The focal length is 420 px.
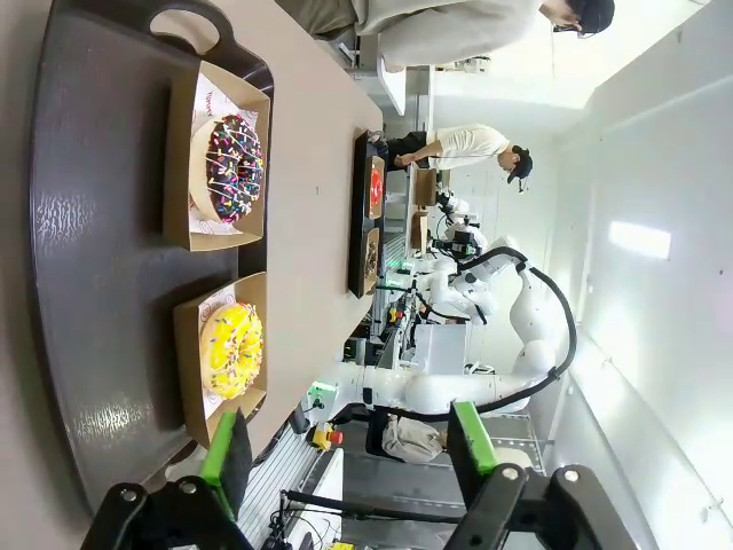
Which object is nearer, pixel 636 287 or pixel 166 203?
pixel 166 203

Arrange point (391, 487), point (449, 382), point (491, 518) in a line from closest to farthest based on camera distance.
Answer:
point (491, 518), point (449, 382), point (391, 487)

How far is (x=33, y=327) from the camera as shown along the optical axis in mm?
189

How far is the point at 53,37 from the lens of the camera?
0.167 meters

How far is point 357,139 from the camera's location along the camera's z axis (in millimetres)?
915

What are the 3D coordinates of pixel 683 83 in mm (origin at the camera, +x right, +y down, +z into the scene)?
(1937, -1197, 1721)

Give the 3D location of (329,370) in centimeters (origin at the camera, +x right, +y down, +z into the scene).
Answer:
(-8.5, 25.1, 118.0)

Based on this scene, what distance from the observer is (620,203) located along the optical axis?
275.0 centimetres

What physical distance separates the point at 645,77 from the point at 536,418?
139.63 inches

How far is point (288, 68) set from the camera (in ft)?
1.732

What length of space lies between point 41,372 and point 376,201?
0.885 meters

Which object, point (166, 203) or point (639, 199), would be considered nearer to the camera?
point (166, 203)

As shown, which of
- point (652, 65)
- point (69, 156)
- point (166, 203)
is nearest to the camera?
point (69, 156)

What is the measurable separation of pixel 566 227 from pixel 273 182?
4.184 meters

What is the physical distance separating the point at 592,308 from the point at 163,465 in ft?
11.776

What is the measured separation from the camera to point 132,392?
280mm

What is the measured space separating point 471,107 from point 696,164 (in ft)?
8.609

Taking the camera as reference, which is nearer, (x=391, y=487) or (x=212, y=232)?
(x=212, y=232)

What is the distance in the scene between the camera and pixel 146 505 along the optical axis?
0.276 feet

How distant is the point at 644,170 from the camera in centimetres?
234.6

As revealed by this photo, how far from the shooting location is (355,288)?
3.111 feet

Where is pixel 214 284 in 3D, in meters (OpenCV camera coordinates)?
(-0.142, 0.001, 0.394)

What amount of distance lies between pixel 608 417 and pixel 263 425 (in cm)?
291.3
